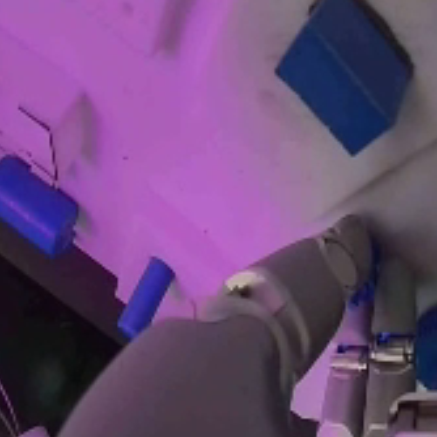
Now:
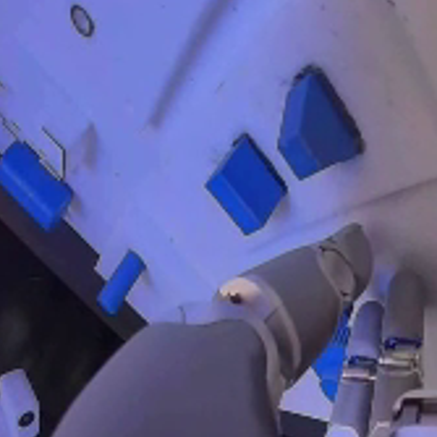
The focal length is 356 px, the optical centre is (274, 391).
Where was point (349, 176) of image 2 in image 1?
out of view
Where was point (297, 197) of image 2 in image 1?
[427, 88]
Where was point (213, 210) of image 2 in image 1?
[268, 161]
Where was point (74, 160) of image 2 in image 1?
[68, 151]
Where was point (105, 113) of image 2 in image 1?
[99, 64]
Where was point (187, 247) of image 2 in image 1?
[228, 235]
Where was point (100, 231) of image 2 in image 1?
[115, 246]
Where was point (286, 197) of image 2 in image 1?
[407, 92]
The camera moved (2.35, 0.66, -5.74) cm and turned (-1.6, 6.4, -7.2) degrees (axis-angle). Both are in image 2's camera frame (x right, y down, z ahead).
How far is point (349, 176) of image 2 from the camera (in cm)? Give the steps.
Match in image 1: out of view, so can't triangulate
Depth ≈ 10.1 cm
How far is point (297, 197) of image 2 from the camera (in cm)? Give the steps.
Match in image 1: (427, 88)
Lens distortion: too large to triangulate
Depth ≈ 12.0 cm
